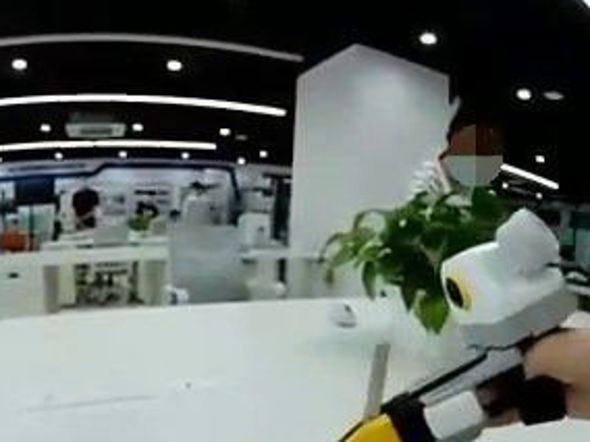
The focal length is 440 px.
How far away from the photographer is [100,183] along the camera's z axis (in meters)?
5.019

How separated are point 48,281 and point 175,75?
2.974m

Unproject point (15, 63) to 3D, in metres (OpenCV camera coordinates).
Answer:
(-2.567, -1.700, 3.408)

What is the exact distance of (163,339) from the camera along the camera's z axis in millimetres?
799

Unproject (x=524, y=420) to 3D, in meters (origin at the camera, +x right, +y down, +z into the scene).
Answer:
(0.151, 0.119, 0.234)

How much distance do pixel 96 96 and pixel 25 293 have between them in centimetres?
299.0

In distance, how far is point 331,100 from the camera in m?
3.538

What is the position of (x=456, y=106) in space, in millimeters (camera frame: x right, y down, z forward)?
(1410, -1087, 3686)

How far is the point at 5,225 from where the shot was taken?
4.557 m

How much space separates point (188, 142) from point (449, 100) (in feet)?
10.225

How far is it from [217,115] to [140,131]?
38.03 inches

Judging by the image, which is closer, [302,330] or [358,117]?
[302,330]

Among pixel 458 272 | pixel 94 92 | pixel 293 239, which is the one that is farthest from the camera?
pixel 94 92

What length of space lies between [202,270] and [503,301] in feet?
6.976

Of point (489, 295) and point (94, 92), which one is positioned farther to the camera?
point (94, 92)

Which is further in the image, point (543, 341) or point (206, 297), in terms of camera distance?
point (206, 297)

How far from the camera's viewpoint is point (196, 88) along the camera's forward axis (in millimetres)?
4980

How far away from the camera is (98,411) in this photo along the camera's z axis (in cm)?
46.1

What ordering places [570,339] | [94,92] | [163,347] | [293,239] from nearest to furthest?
[570,339] < [163,347] < [293,239] < [94,92]

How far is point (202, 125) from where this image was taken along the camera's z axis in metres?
5.283

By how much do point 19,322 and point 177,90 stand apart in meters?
4.471

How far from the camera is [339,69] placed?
345.8 centimetres

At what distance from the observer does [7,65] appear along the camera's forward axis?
3539mm
